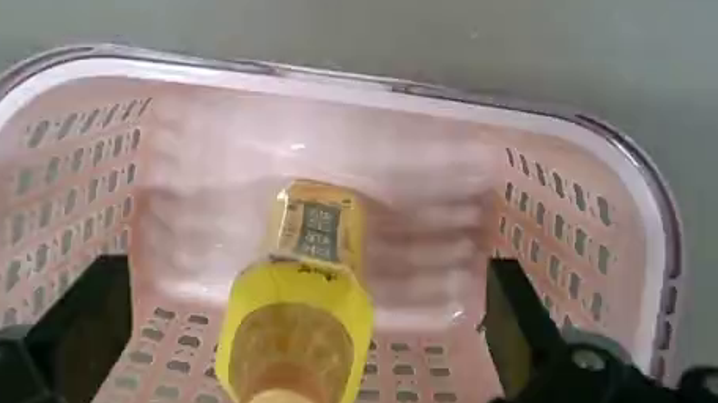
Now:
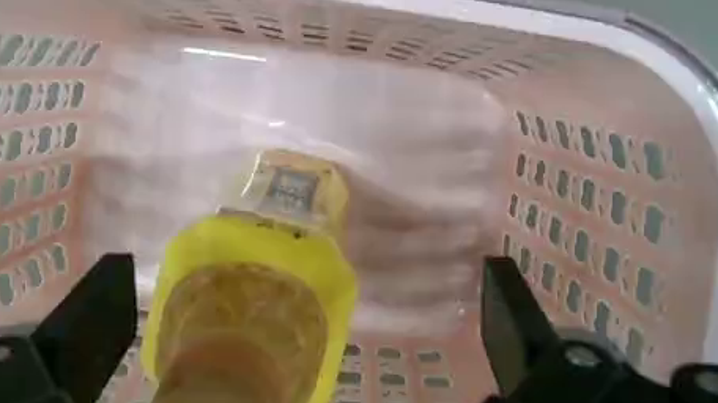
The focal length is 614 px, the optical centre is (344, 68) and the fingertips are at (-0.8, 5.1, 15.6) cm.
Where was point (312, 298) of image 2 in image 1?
[342, 327]
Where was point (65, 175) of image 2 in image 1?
[128, 206]
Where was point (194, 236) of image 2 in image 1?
[253, 280]
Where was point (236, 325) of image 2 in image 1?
[290, 352]
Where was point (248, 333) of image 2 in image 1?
[298, 358]
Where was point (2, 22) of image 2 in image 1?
[89, 106]
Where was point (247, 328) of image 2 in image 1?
[298, 354]
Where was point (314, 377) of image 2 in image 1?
[344, 382]
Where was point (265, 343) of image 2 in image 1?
[310, 364]
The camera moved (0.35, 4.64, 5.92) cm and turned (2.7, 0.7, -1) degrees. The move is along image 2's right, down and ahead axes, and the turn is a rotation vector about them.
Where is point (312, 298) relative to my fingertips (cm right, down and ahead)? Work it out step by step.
In image 1: (342, 327)
Lens distortion: small
With the camera's turn undone = (342, 327) rotated by (-2.7, -0.7, 1) degrees = (329, 362)
Shift in y = 362 - 298 = 64 px
Pixels from centre = 362 - 68 = 294 px
Depth = (focal length * move down - pixels from centre * move ahead) / shift = (614 * 4.64 - 294 * 5.92) / 64 = (2848.96 - 1740.48) / 64 = 1108.48 / 64 = 17.3 cm
Right of the camera = (x - centre x) * depth / focal length = (312 - 344) * 17.3 / 614 = -0.9 cm
Down from the camera = (y - centre y) * depth / focal length = (298 - 68) * 17.3 / 614 = 6.5 cm
Offset = (right, down, depth) - fingertips = (-0.9, 6.5, 17.3) - (-0.8, 5.1, 15.6) = (-0.1, 1.4, 1.7) cm
Would the fingertips close on that exact spot? maybe
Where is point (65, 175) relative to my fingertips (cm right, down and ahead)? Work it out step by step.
In image 1: (128, 206)
Lens distortion: small
With the camera's turn undone = (128, 206) rotated by (-2.7, -0.7, 1) degrees = (114, 233)
Shift in y = 233 - 175 = 58 px
Pixels from centre = 233 - 68 = 165 px
Depth = (focal length * move down - pixels from centre * move ahead) / shift = (614 * 4.64 - 165 * 5.92) / 58 = (2848.96 - 976.8) / 58 = 1872.16 / 58 = 32.3 cm
Right of the camera: about -14.8 cm
Down from the camera: about 5.7 cm
Offset = (right, down, depth) - fingertips = (-14.8, 5.7, 32.3) - (-0.8, 5.1, 15.6) = (-14.0, 0.6, 16.7) cm
Would the fingertips close on that exact spot? no
